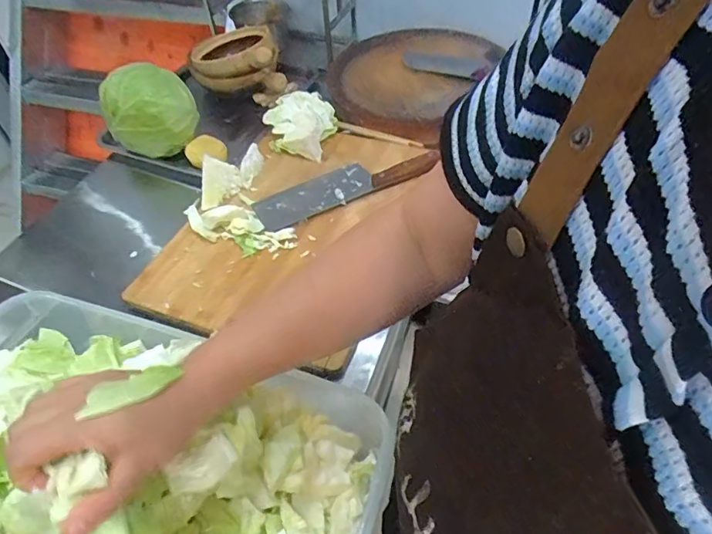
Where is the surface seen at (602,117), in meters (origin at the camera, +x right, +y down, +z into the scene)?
(0.102, -0.062, 0.205)

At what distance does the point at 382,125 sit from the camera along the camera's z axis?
92.0 cm

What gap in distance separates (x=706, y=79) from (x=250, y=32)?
1.113 metres

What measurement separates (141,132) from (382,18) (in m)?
0.597

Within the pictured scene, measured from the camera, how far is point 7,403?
1.286 feet

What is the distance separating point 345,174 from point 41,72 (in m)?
1.105

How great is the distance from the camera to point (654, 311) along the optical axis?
167mm

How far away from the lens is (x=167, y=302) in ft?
2.130

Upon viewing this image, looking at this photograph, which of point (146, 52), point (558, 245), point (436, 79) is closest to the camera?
point (558, 245)

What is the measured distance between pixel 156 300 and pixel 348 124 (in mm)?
471

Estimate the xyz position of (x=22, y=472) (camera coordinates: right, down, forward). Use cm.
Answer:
(-20.4, 12.6, 30.4)

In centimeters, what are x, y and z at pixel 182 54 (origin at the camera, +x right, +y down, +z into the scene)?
(-51.9, -63.6, 148.1)

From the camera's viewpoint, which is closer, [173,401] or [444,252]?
[173,401]

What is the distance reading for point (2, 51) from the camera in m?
1.403

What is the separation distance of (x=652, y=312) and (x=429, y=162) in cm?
63.5

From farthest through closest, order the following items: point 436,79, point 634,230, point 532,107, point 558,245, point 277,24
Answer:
point 277,24 → point 436,79 → point 532,107 → point 558,245 → point 634,230

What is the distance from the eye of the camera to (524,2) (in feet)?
3.342

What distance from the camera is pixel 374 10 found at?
1095mm

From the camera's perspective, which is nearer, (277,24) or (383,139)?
(383,139)

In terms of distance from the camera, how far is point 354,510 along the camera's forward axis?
40.7 centimetres

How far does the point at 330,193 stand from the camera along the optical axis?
2.544 feet

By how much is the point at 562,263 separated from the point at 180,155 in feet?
2.727

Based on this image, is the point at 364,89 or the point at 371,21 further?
the point at 371,21
